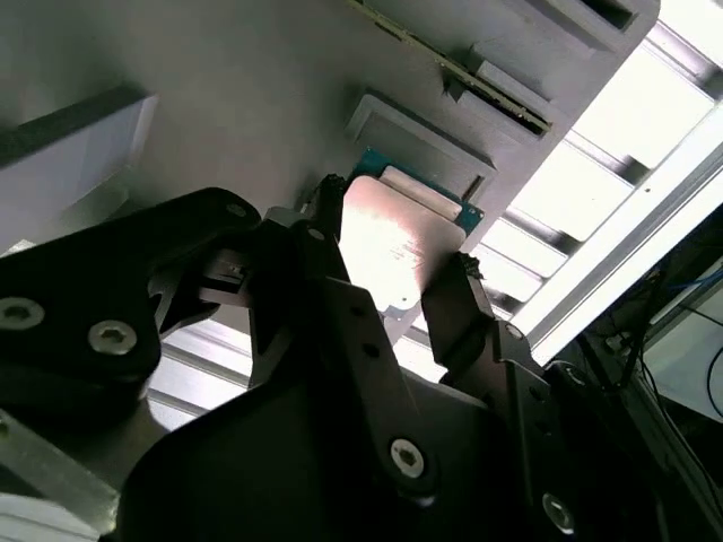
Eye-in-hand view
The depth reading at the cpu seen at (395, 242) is 14.7 cm.
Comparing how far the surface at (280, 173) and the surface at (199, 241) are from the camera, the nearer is the surface at (199, 241).
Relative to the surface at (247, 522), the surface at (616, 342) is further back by 118.0 cm.
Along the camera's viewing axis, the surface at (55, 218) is 19.9 cm out.
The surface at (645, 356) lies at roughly 116.0 cm from the camera.
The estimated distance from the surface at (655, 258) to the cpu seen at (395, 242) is 13.8 cm.
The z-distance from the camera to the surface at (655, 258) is 20.5 cm.
